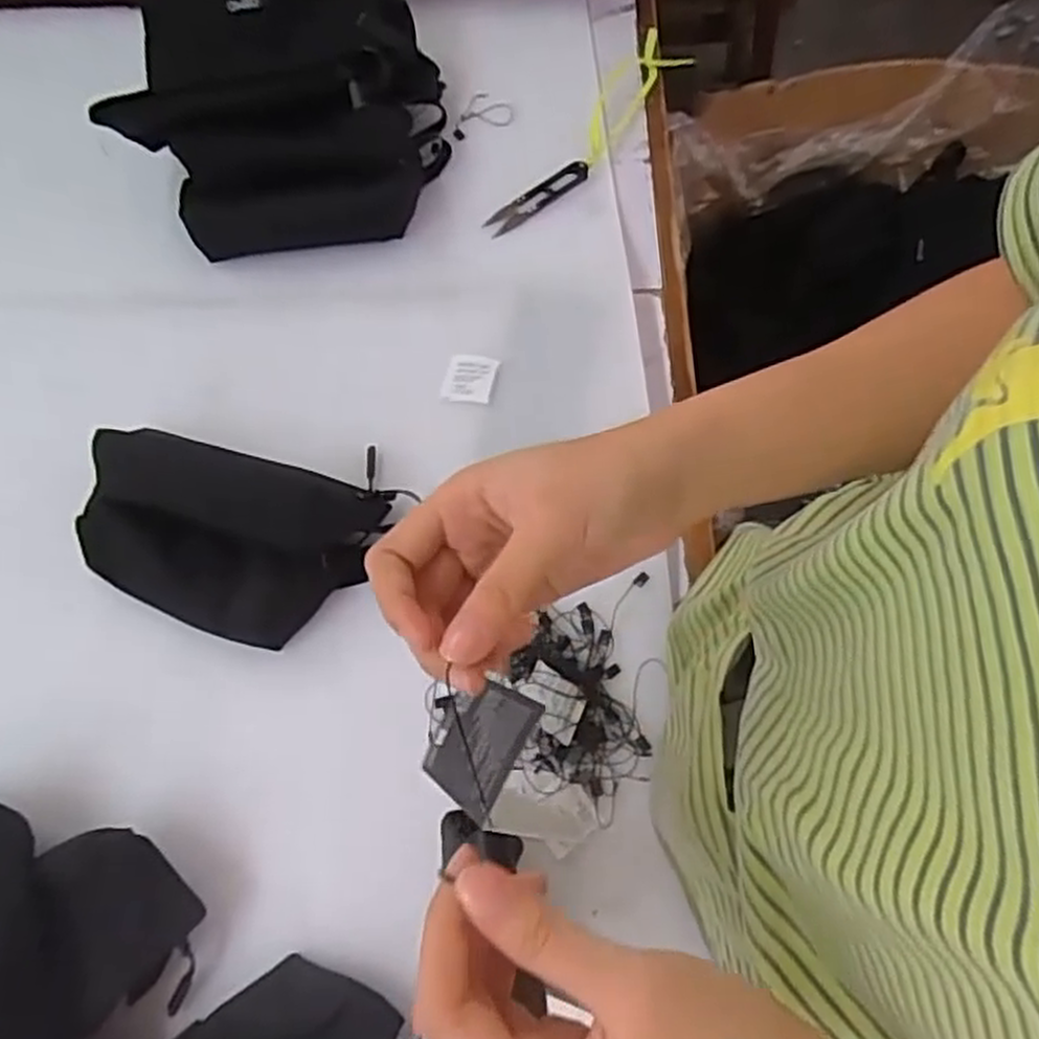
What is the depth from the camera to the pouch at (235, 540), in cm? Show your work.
Edge pixels: (82, 510), (365, 581)
Physical span parallel to the image plane ≈ 20.1 cm
Span in the image = √((365 − 82)² + (581 − 510)²) = 292 px
Focal length ≈ 830 px
Depth = focal length × physical span / span in the image = 830 × 20.1 / 292 = 57.1 cm
